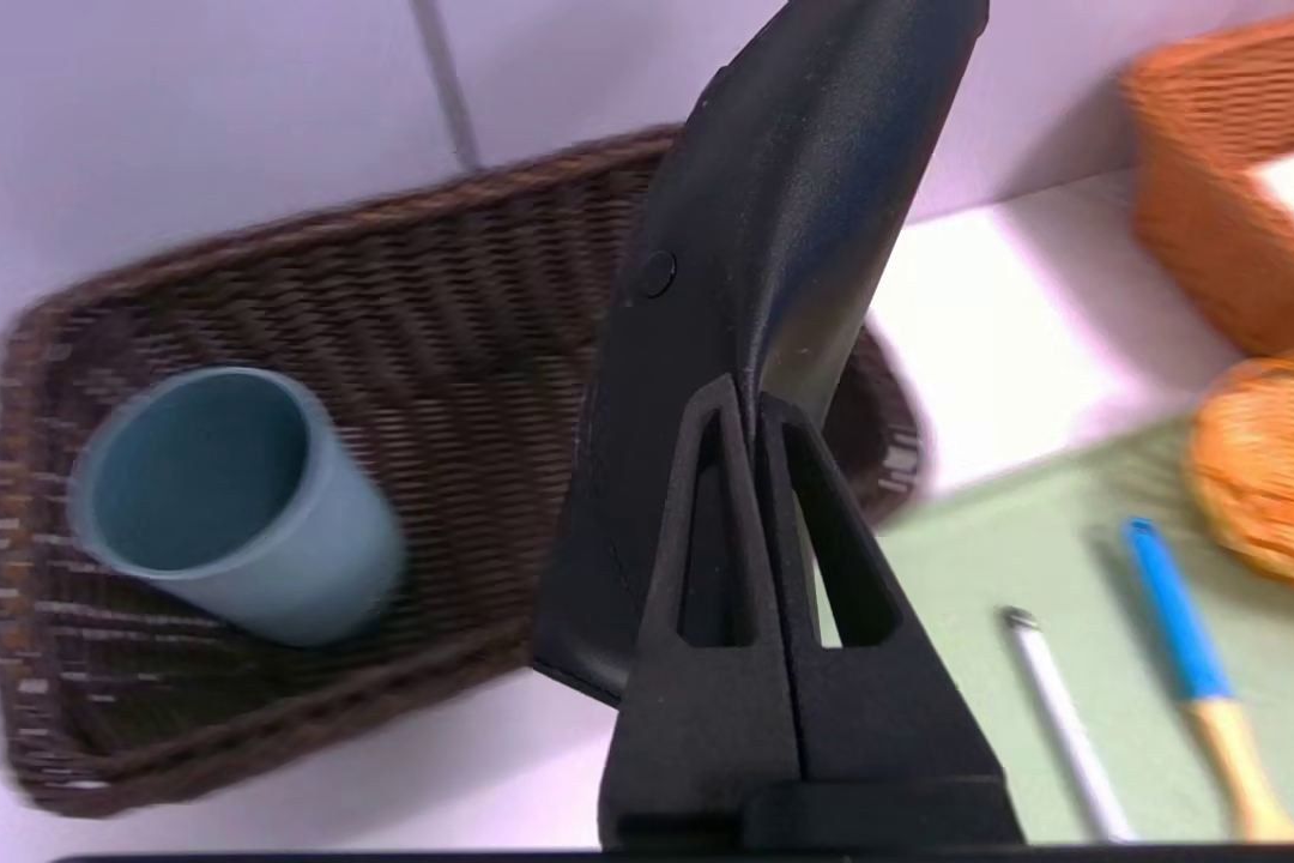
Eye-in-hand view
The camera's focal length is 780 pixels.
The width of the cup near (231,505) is 7.5 cm.
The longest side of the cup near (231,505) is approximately 11.9 cm.
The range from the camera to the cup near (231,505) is 28.5 cm.
